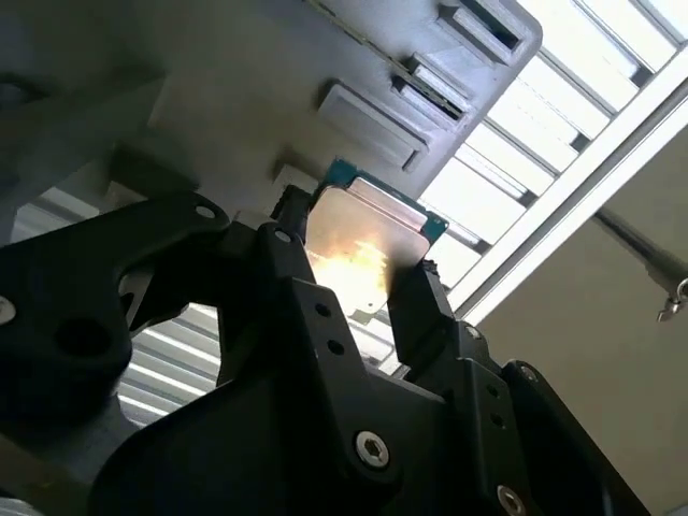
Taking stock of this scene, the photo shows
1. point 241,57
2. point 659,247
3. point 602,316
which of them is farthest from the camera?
point 602,316

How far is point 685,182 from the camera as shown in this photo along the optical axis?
3.660ft

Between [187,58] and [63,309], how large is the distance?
17.7 centimetres

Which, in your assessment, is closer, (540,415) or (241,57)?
(540,415)

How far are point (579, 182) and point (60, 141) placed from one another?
0.254m

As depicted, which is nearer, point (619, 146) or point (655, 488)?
point (619, 146)

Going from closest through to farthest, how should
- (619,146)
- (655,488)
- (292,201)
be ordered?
(292,201)
(619,146)
(655,488)

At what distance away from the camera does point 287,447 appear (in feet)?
0.216

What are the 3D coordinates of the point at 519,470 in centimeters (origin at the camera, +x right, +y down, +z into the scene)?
(3.1, 3.8, 7.4)

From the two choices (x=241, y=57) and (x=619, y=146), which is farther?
(x=619, y=146)

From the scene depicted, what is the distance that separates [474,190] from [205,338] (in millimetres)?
208

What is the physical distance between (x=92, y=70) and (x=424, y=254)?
0.185 m

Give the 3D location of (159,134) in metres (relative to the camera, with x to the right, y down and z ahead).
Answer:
(-0.096, -0.064, 0.222)

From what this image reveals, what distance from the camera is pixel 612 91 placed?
22.1 centimetres

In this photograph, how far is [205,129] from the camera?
0.724 ft

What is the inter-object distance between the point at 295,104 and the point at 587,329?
142.1 centimetres

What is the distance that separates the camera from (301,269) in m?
0.102

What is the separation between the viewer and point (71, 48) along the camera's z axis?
200 millimetres

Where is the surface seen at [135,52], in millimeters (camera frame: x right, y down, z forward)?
(-99, -98, 201)

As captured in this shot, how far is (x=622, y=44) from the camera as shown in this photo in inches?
8.26

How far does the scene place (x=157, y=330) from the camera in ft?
0.989

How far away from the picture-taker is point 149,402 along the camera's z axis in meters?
0.340
